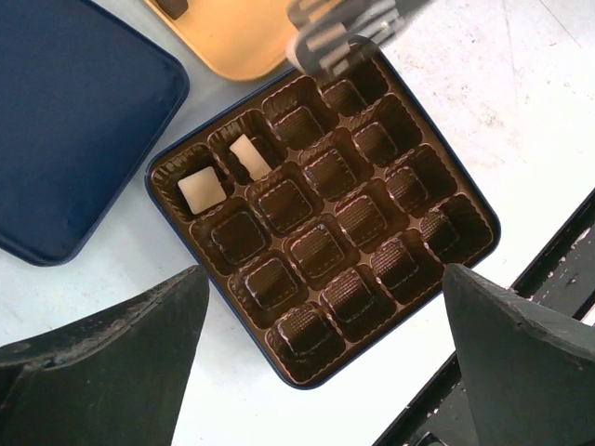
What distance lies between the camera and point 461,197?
278mm

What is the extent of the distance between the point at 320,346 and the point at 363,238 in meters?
0.090

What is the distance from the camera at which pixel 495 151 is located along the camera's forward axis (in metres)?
0.329

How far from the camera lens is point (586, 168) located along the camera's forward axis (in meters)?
0.331

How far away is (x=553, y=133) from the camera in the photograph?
332 mm

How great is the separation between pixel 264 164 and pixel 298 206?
0.135ft

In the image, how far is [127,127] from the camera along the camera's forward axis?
320 millimetres

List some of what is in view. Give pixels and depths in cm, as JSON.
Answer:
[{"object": "dark blue box", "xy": [157, 200], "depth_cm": 26.3}]

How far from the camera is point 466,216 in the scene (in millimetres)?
287

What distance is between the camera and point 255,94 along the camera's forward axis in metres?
0.266

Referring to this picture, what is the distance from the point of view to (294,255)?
12.34 inches

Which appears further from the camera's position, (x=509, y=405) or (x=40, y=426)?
(x=509, y=405)

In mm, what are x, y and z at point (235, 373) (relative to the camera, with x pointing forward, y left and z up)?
(312, 47, -116)

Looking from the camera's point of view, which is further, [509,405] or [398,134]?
[398,134]

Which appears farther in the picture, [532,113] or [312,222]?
[532,113]

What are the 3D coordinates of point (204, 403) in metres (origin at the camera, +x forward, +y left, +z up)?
(0.310, 0.070, -0.138)

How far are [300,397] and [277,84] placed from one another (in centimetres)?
23.5

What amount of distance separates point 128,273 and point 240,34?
0.208m
